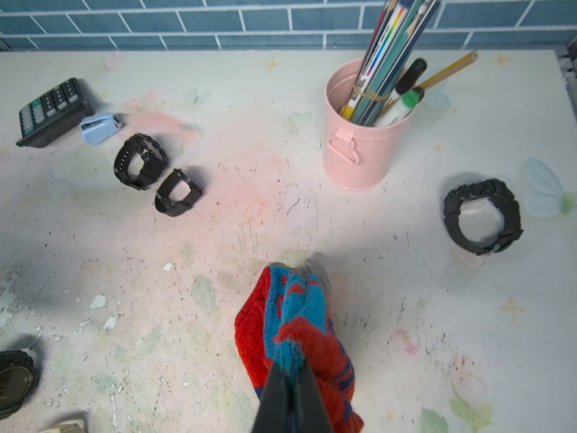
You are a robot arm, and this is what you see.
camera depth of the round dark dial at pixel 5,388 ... 27 cm.
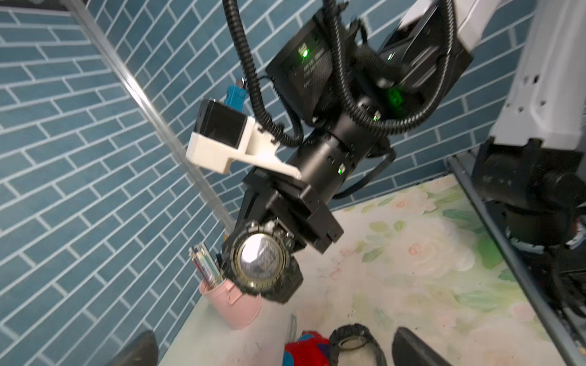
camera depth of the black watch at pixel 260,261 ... 18 cm.
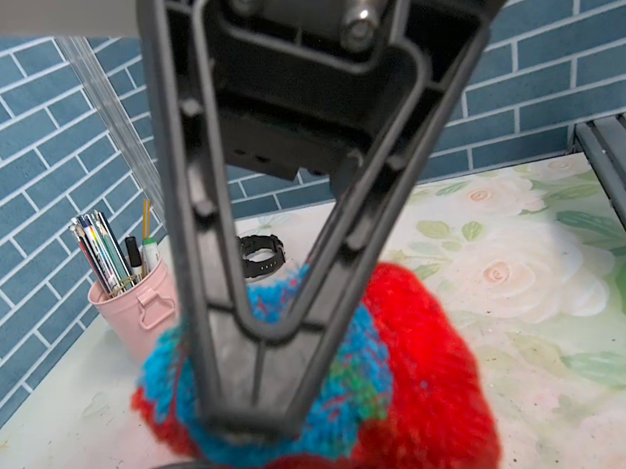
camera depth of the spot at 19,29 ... 9 cm.
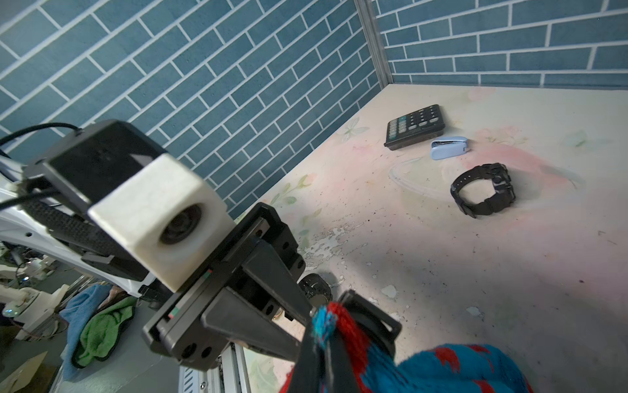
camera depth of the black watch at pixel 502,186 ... 30 cm.
